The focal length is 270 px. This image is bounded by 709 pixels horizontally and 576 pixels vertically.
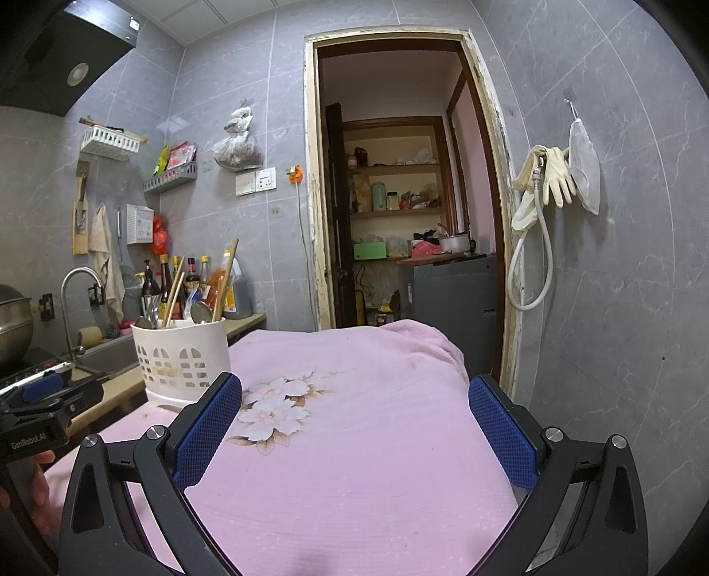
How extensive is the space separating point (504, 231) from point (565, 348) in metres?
0.481

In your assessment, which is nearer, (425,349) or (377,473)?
(377,473)

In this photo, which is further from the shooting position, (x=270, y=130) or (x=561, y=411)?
(x=270, y=130)

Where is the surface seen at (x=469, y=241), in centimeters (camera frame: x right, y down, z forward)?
(71.5, -33.1, 153.8)

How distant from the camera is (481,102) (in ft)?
2.669

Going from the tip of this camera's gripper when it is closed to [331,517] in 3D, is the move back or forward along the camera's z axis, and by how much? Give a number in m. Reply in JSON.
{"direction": "forward", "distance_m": 0.032}

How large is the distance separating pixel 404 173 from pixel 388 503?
2.340 metres

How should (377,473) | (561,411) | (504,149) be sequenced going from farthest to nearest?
(504,149), (561,411), (377,473)

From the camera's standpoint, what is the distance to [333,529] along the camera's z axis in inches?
5.84

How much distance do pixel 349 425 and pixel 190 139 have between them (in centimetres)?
130.5

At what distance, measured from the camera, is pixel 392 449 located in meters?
0.241

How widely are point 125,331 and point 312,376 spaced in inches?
32.85

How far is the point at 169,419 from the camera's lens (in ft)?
0.954

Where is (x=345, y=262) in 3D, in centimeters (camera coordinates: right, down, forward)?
(-4.4, -21.8, 180.1)

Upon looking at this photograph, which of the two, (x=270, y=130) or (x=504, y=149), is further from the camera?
(x=270, y=130)

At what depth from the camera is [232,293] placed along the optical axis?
2.939 ft

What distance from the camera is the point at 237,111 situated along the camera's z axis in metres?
0.823

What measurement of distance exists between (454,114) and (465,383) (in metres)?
2.061

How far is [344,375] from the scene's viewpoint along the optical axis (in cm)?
43.5

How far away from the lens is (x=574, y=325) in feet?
2.092

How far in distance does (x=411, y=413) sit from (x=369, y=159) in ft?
7.373

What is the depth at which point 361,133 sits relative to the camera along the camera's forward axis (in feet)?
6.757

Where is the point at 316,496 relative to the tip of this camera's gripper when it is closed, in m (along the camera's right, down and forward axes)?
(-0.031, 0.134, 0.057)

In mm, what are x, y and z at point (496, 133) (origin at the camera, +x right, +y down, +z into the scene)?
(554, -623, 801)

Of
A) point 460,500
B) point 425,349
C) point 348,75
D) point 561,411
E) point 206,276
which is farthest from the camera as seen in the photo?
point 348,75

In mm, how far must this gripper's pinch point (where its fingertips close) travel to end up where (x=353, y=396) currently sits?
256

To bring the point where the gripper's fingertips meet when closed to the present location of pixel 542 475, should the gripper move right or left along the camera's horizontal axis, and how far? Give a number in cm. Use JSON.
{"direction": "right", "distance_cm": 4.9}
